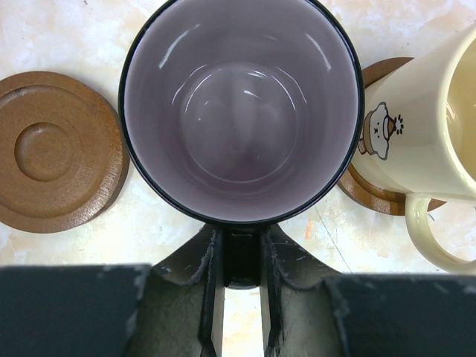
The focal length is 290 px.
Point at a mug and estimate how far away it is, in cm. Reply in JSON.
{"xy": [242, 92], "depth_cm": 14.5}
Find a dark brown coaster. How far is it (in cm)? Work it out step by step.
Location: (65, 160)
Endpoints: (64, 76), (64, 229)
Span in the image = 229 - 76 = 153 px
Actual span ≈ 10.4 cm
Distance from the camera = focal length · actual span / span in the image = 290 · 10.4 / 153 = 19.7 cm
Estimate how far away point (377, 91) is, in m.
0.161
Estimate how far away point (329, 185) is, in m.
0.100
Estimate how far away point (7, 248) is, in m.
0.206
